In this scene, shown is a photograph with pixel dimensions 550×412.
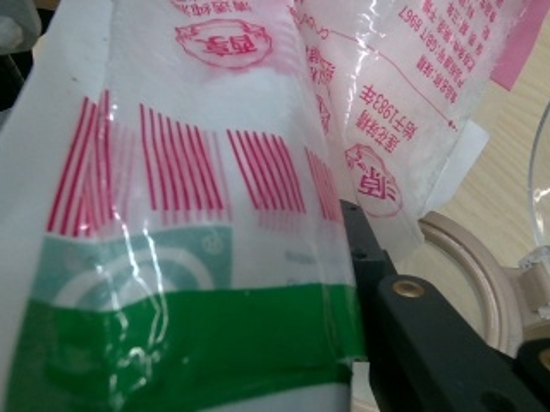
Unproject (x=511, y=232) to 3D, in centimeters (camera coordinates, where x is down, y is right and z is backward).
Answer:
(1.6, 14.3, -21.9)

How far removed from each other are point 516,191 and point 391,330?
0.217 metres

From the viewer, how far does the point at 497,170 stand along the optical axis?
0.794ft

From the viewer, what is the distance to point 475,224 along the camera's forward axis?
0.225 m

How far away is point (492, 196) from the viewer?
0.233 m

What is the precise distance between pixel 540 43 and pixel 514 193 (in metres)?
0.157

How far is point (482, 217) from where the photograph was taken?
8.94 inches

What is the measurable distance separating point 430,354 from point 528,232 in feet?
0.679

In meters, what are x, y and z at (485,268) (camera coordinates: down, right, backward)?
(0.021, 0.071, -0.122)

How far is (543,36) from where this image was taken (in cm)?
30.1

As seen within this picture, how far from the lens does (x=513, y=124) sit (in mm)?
260

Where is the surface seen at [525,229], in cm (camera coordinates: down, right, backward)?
(1.4, 15.1, -21.8)

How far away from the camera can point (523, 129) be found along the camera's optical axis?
25.6cm

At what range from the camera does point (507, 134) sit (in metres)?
0.255

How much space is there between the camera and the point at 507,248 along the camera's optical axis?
0.214m

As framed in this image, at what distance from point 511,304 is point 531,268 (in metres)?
0.013
